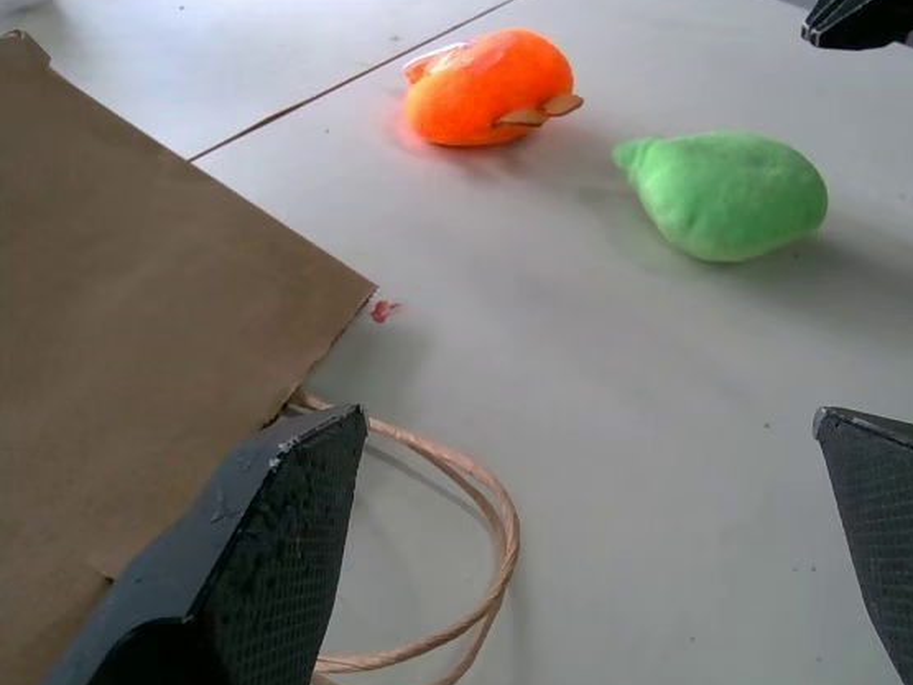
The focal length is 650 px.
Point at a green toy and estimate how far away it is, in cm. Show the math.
Position in the image: (729, 196)
Opposite edges: (643, 205), (825, 186)
Size in the image = √((825 - 643)² + (205 - 186)²) = 183 px
Physical size ≈ 8.9 cm
Distance from the camera = focal length · physical size / size in the image = 650 · 8.9 / 183 = 31.6 cm
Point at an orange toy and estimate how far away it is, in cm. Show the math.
Position in the image: (484, 91)
Opposite edges: (409, 117), (568, 64)
Size in the image = √((568 - 409)² + (117 - 64)²) = 168 px
Physical size ≈ 9.1 cm
Distance from the camera = focal length · physical size / size in the image = 650 · 9.1 / 168 = 35.2 cm
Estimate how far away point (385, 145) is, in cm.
34.5
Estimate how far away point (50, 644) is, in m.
0.157
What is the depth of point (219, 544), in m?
0.061
